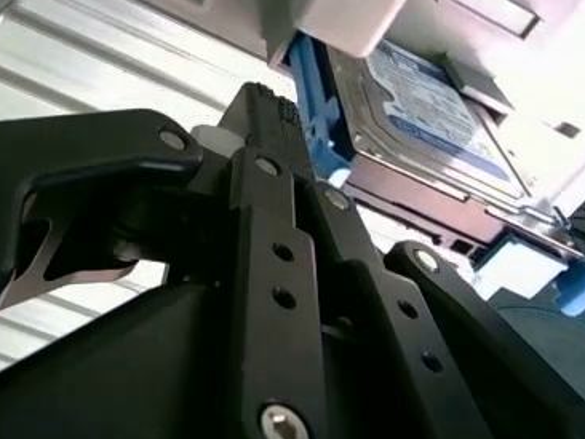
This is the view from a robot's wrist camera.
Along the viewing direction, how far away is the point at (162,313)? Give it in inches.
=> 3.3 inches
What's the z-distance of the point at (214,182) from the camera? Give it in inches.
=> 4.7 inches
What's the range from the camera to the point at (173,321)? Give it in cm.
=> 8.3 centimetres
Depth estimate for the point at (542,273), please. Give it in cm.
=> 24.6 centimetres
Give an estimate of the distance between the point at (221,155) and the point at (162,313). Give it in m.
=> 0.055 metres
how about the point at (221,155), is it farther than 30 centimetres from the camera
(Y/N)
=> N
